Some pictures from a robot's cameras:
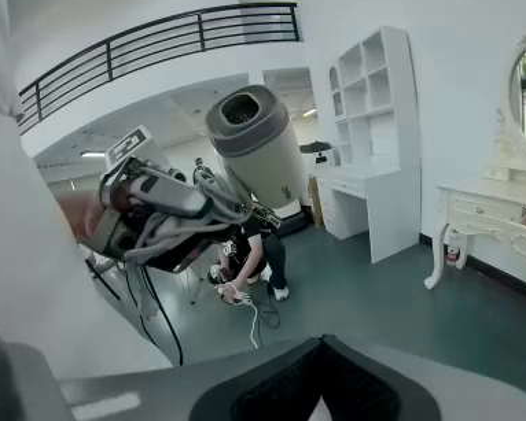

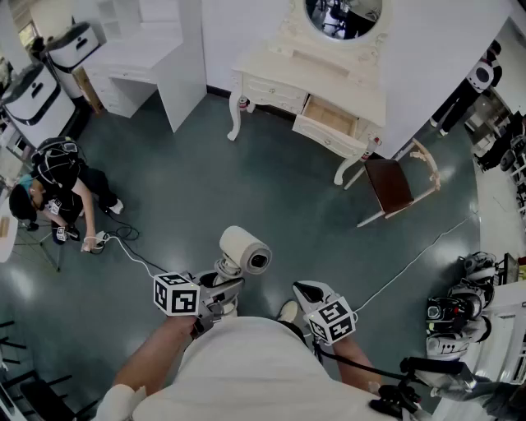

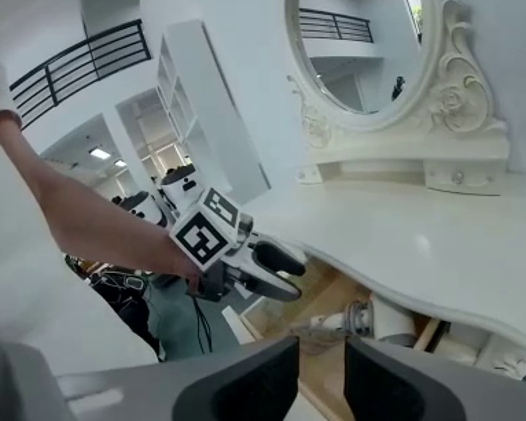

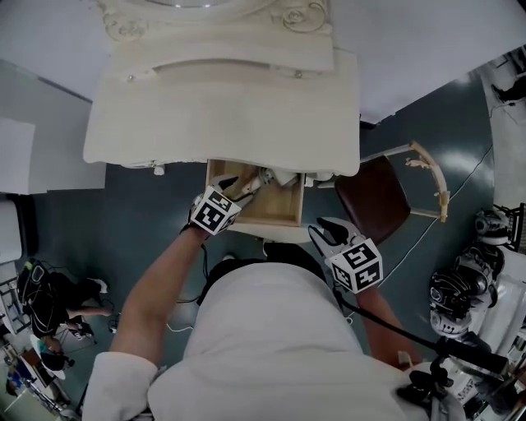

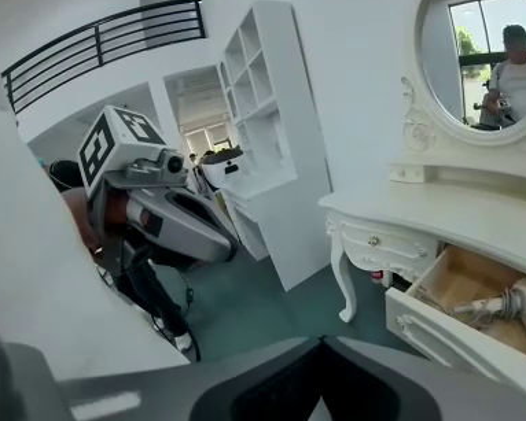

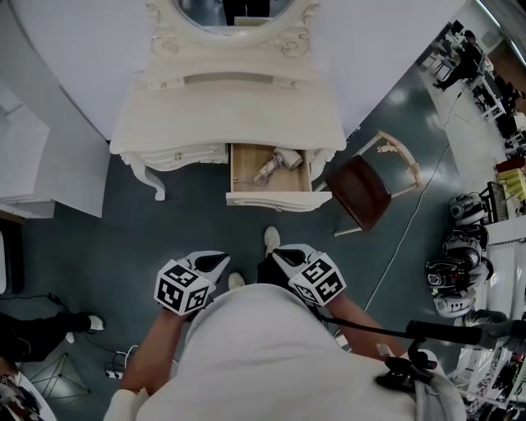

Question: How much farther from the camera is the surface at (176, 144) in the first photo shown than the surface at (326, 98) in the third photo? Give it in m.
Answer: 4.33 metres

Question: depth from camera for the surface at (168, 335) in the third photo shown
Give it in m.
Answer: 1.67 metres

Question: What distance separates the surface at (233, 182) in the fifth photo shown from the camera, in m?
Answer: 2.05 metres

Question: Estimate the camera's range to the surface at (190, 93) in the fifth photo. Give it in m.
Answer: 3.99 metres

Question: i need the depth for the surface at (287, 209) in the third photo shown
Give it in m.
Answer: 0.69 metres

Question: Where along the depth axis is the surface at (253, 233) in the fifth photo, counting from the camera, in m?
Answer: 2.03 metres

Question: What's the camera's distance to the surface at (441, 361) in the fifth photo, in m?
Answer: 0.21 metres

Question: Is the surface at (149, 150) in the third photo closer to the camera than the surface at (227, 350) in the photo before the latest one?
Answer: no

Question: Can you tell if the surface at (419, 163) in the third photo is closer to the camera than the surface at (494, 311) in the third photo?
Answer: no

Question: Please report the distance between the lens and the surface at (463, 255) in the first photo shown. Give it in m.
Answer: 1.04 metres

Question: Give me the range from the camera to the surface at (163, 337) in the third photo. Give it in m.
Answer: 1.66 metres

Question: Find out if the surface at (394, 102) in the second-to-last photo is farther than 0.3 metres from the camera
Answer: yes

